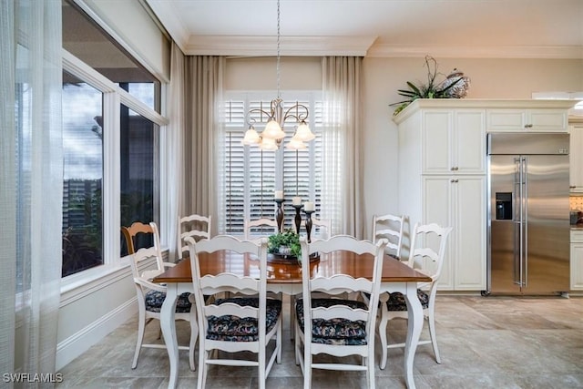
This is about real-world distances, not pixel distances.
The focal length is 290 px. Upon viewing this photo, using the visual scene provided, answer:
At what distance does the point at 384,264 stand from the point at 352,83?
2702 mm

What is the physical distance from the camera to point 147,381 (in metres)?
1.91

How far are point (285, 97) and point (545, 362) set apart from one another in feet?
12.2

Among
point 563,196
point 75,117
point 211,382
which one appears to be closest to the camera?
point 211,382

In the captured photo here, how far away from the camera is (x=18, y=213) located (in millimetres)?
1532

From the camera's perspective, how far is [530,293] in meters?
3.45

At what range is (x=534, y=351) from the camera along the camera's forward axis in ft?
7.51

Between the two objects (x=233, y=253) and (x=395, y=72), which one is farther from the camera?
(x=395, y=72)

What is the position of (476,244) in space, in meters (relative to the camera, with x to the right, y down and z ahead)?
(2.18, 0.59, 3.43)

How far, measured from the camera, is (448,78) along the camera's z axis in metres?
3.58

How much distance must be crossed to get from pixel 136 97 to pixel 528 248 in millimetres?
4710

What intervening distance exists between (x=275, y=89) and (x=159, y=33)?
151 cm

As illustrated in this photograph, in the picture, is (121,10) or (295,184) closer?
(121,10)

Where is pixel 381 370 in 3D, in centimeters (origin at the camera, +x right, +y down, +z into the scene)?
(62, 122, 203)

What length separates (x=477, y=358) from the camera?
2.18 metres

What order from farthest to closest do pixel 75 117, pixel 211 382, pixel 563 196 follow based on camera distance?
pixel 563 196, pixel 75 117, pixel 211 382

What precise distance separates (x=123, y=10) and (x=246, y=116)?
5.63 ft

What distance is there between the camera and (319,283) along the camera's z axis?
157cm

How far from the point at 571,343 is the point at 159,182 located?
14.4 feet

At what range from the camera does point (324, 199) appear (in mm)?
3873

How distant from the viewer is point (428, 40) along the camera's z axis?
3.83 metres

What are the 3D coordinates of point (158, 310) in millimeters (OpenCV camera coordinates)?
(-952, 825, 2084)

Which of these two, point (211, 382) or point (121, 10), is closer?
point (211, 382)
